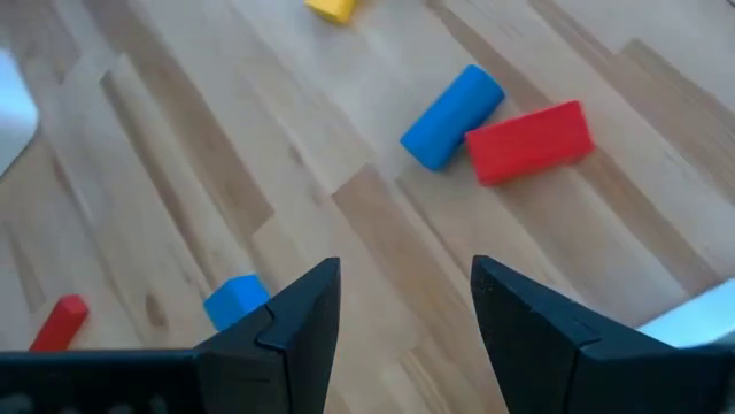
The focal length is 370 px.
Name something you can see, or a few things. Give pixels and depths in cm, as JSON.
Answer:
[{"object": "blue cube", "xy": [236, 301], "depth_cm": 26.5}, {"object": "red block", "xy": [528, 142], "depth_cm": 20.2}, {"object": "blue block", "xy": [450, 101], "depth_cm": 22.0}]

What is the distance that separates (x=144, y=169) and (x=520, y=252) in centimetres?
32.9

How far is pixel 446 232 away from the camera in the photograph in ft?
0.804

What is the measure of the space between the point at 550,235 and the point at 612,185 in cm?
4.4

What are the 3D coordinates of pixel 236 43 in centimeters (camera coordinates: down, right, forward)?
(-13.8, -11.6, 31.0)

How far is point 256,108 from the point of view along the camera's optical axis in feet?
0.985

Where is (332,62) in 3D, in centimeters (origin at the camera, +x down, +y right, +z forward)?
(-10.9, -3.2, 27.9)

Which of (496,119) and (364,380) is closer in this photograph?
(496,119)

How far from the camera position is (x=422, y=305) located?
0.249 m

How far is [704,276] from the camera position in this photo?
7.75 inches

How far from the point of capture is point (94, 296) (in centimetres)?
35.6

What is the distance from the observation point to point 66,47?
1.265 ft

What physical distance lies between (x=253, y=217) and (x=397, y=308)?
5.32 inches

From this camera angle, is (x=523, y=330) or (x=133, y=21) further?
(x=133, y=21)

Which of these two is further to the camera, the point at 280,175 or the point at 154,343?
the point at 154,343

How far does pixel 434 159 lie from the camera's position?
0.737 ft

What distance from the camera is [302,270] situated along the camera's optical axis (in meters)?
0.280

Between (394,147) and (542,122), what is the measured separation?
97mm
